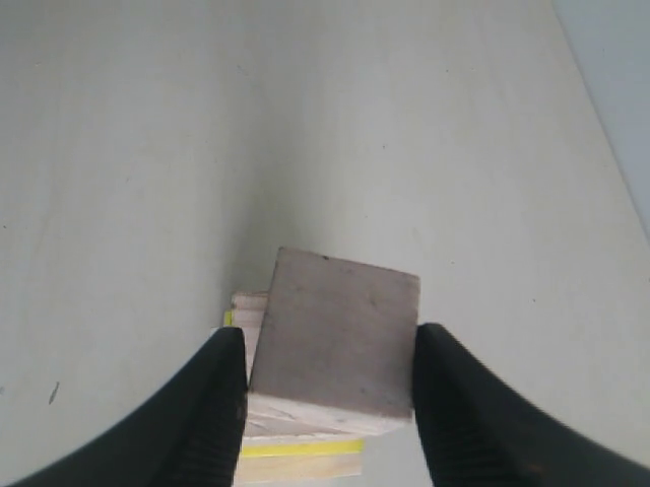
Answer this for the image: point (74,428) closer to the camera than point (360,31)? (yes/no) Answer: yes
Answer this for the image: point (218,182) closer to the camera than point (494,385)? (yes/no) Answer: no
Answer this for the image: point (201,318) closer to the camera than point (377,344)? (yes/no) Answer: no
Give me the depth of point (536,44). Give it in centimetres. Leave out the unit. Answer: 54.9
Next, the distance between point (360,31) and point (377,344). Give it in centimetres. Leave out the unit. Answer: 47.4
Between point (201,318) and point (218,182), how far is it in centimetres? Leave out the unit. Answer: 11.6
Please give distance of point (536,44) from point (494,385). Give it in centimetres. Leave out the unit. Answer: 55.4
